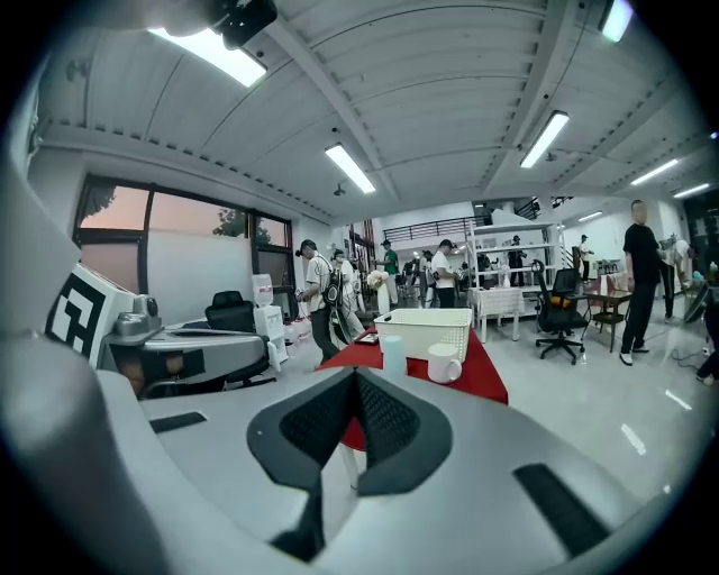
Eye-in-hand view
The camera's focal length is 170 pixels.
Roughly how far is the point at (267, 282) from the point at (396, 175) in the actual scene? (in metres) No need to be exact. Reply in plain English. Roughly 2.8 m in a straight line.
Is it more than 4 m from the camera to the point at (223, 212)? No.
How far is the point at (210, 276) to the point at (485, 160)? (in metres) No need to be exact. Reply in plain English. I get 4.7 m.
Give the depth of the point at (499, 304) relative to the camera. (in metres) No need to be exact. Reply in plain English. Looks like 1.9 m.
Check: the point at (396, 175) nearer than 6 m to camera? Yes.
How far is the point at (267, 282) from me, looking through this camera? (in metres) No need to be exact. Reply in plain English. That's 2.3 m.
The point at (288, 174) to the point at (223, 212), how far? (in metres) No need to be exact. Reply in plain English. About 1.3 m apart.
